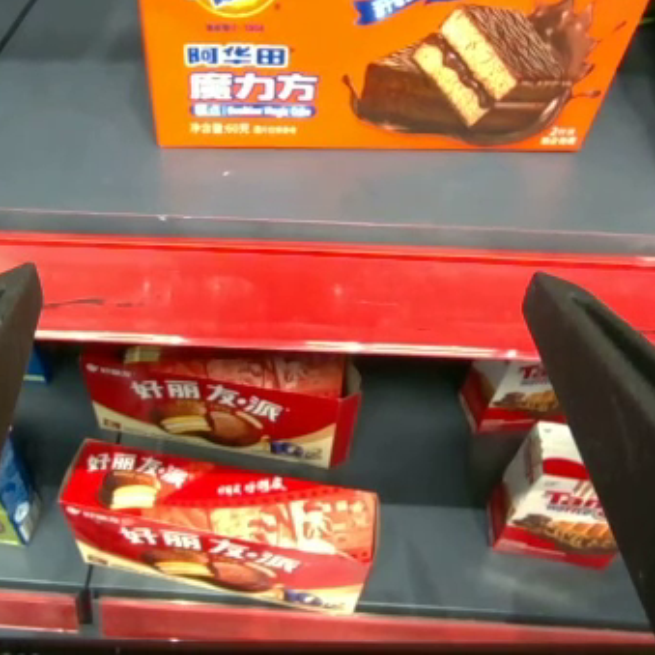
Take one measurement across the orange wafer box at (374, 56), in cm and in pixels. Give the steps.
Physical size ≈ 17.8 cm
Endpoints: (145, 56), (621, 56)
Size in the image = 621 - 145 = 476 px
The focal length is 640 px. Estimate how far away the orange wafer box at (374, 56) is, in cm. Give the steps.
Distance = focal length * physical size / size in the image = 640 * 17.8 / 476 = 23.9 cm
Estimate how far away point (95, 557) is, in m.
0.554
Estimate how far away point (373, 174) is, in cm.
25.6
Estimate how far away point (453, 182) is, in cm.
25.2
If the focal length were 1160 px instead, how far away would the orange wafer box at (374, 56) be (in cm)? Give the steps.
Distance = focal length * physical size / size in the image = 1160 * 17.8 / 476 = 43.4 cm
